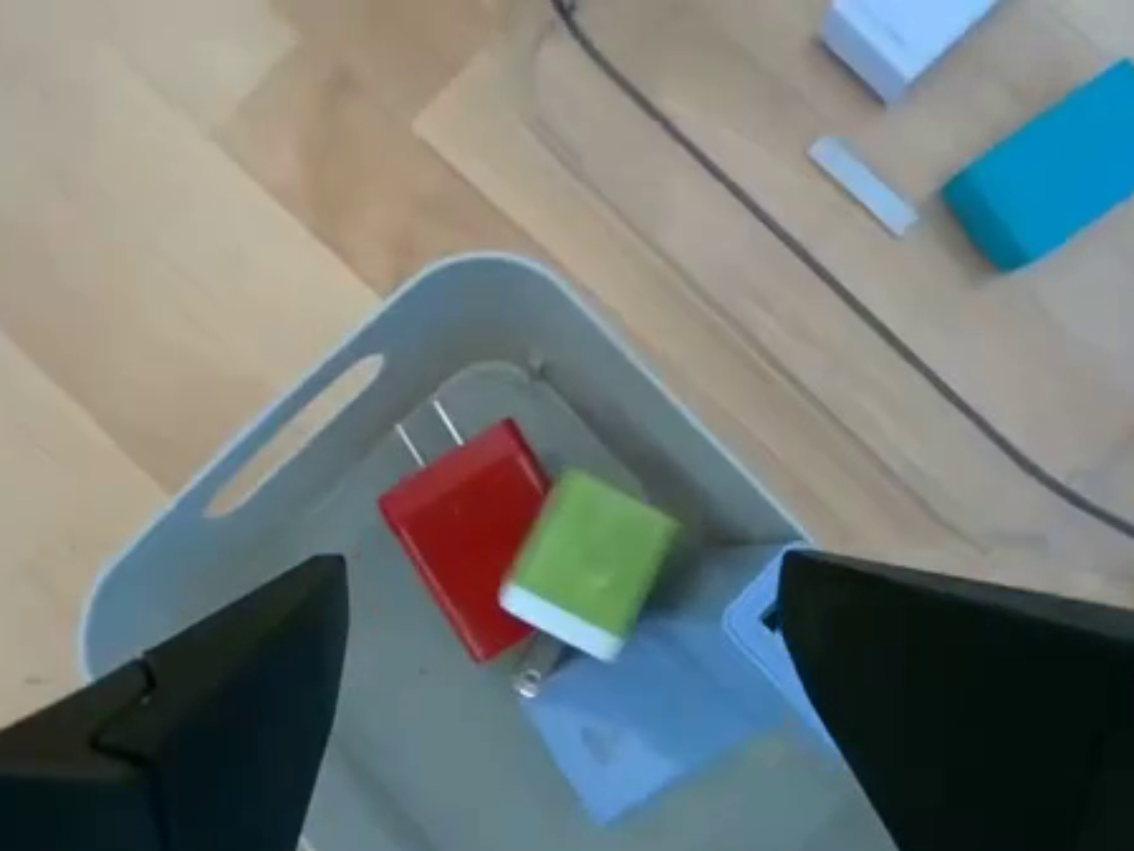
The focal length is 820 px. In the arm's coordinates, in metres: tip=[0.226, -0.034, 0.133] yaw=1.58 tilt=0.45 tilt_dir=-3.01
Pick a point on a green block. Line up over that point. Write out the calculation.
Green block: at (589, 561)
Spot straight below the gripper: (563, 562)
Error right in the image ≈ 0.006 m
Error up in the image ≈ 0.001 m
Image right, in the arm's axes = (cos(yaw), sin(yaw)) = (cos(1.58), sin(1.58)) = (-0.009, 1.000)
Image up, in the arm's axes = (-sin(yaw), cos(yaw)) = (-1.000, -0.009)
Move = error right × image right + error up × image up = 0.006 × (-0.009, 1.000) + 0.001 × (-1.000, -0.009) = (-0.001, 0.006) m
Goal = tip + move = (0.226, -0.034) + (-0.001, 0.006) = (0.225, -0.028) m
Distance to move = √((-0.001)² + 0.006²) = 0.006 m
Lined up to begin with (within 0.02 m)? 0.006 < 0.02, so yes
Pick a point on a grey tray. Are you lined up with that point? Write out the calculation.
Grey tray: at (236, 508)
Spot straight below the gripper: (563, 562)
Error right in the image ≈ -0.083 m
Error up in the image ≈ 0.013 m
Image right, in the arm's axes = (cos(yaw), sin(yaw)) = (cos(1.58), sin(1.58)) = (-0.009, 1.000)
Image up, in the arm's axes = (-sin(yaw), cos(yaw)) = (-1.000, -0.009)
Move = error right × image right + error up × image up = -0.083 × (-0.009, 1.000) + 0.013 × (-1.000, -0.009) = (-0.012, -0.083) m
Goal = tip + move = (0.226, -0.034) + (-0.012, -0.083) = (0.214, -0.117) m
Distance to move = √((-0.012)² + (-0.083)²) = 0.084 m
Lined up (within 0.02 m)? 0.084 ≥ 0.02, so no
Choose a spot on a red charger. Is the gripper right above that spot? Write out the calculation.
Red charger: at (463, 534)
Spot straight below the gripper: (563, 562)
Error right in the image ≈ -0.027 m
Error up in the image ≈ 0.006 m
Image right, in the arm's axes = (cos(yaw), sin(yaw)) = (cos(1.58), sin(1.58)) = (-0.009, 1.000)
Image up, in the arm's axes = (-sin(yaw), cos(yaw)) = (-1.000, -0.009)
Move = error right × image right + error up × image up = -0.027 × (-0.009, 1.000) + 0.006 × (-1.000, -0.009) = (-0.006, -0.027) m
Goal = tip + move = (0.226, -0.034) + (-0.006, -0.027) = (0.220, -0.061) m
Distance to move = √((-0.006)² + (-0.027)²) = 0.028 m
Lined up (within 0.02 m)? 0.028 ≥ 0.02, so no
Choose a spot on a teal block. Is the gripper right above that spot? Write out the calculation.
Teal block: at (1069, 162)
Spot straight below the gripper: (563, 562)
Error right in the image ≈ 0.153 m
Error up in the image ≈ 0.118 m
Image right, in the arm's axes = (cos(yaw), sin(yaw)) = (cos(1.58), sin(1.58)) = (-0.009, 1.000)
Image up, in the arm's axes = (-sin(yaw), cos(yaw)) = (-1.000, -0.009)
Move = error right × image right + error up × image up = 0.153 × (-0.009, 1.000) + 0.118 × (-1.000, -0.009) = (-0.119, 0.152) m
Goal = tip + move = (0.226, -0.034) + (-0.119, 0.152) = (0.107, 0.118) m
Distance to move = √((-0.119)² + 0.152²) = 0.193 m
Lined up (within 0.02 m)? 0.193 ≥ 0.02, so no
